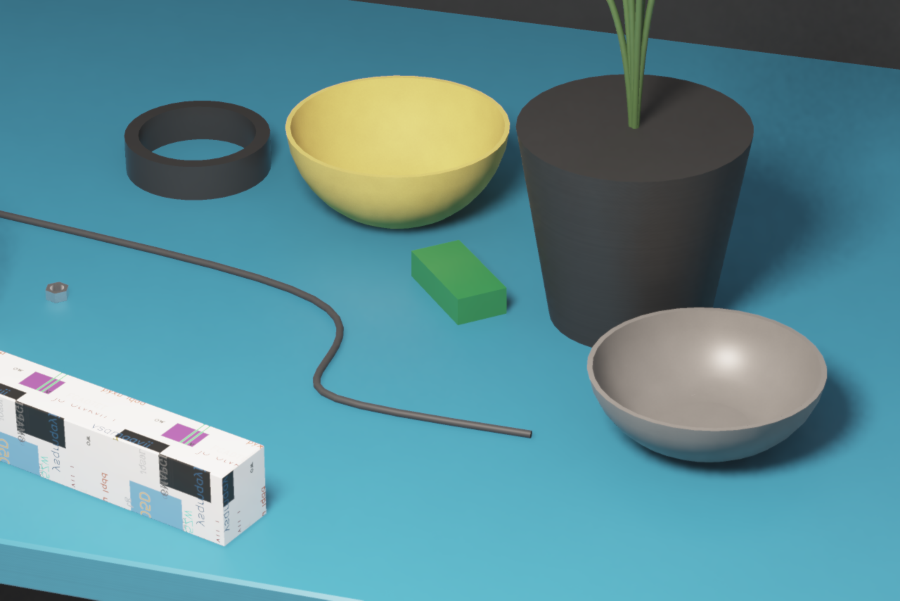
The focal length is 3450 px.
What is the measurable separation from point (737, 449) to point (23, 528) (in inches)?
15.43

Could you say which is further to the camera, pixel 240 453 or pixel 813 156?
pixel 813 156

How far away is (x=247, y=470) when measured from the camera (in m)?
1.854

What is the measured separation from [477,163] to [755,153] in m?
0.226

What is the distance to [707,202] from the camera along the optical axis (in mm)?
1978

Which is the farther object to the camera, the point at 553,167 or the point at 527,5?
the point at 527,5

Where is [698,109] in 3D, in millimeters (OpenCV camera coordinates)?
(146, -112, 2031)

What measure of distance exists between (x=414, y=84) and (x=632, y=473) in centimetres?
40.5

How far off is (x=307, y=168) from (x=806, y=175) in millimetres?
332

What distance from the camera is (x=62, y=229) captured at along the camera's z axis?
85.01 inches

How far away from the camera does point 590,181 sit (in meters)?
1.959

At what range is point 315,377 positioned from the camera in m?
2.000

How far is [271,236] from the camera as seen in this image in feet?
7.078

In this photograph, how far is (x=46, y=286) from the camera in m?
2.102

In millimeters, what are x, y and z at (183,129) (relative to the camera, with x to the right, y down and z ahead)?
(-175, -113, 2266)

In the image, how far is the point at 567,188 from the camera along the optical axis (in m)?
1.972

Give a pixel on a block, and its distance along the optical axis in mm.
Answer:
[458,282], 2070 mm
